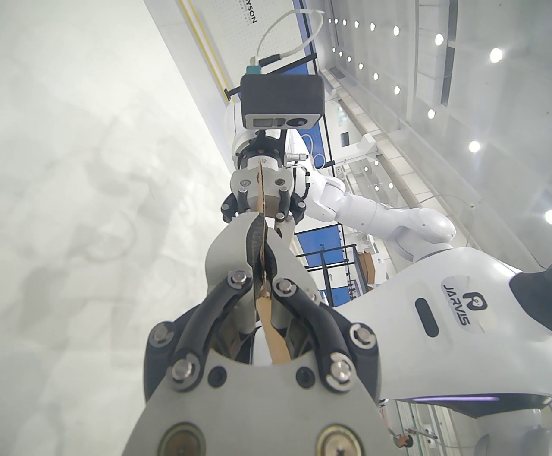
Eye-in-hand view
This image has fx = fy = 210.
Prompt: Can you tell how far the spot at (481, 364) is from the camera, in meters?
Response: Maybe 0.278m.

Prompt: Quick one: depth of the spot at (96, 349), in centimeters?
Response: Maybe 20.6cm.

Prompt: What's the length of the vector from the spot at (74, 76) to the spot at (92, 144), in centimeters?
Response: The distance is about 8.8cm.

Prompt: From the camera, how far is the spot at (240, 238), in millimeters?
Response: Maybe 114mm.

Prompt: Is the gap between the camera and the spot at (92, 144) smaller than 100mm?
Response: no

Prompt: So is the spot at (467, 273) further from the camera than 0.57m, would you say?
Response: no

